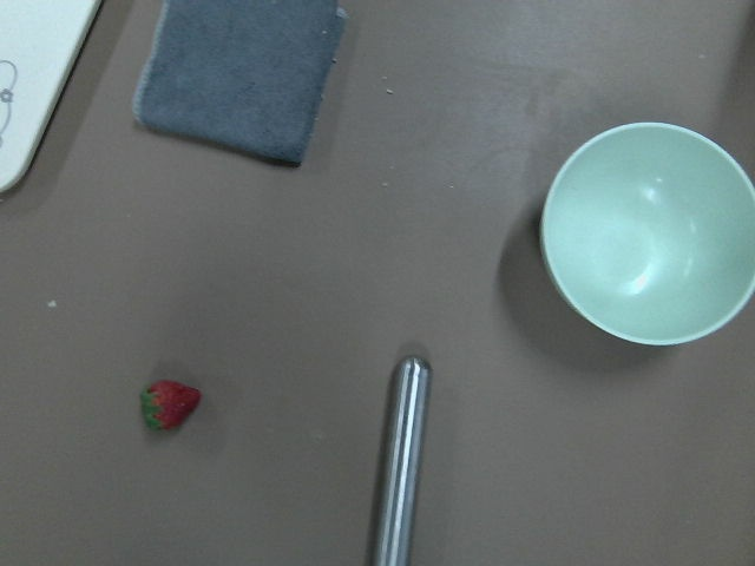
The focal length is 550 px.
The strawberry is roughly 3.4 cm across.
The scene depth at the strawberry is 34.7 cm.
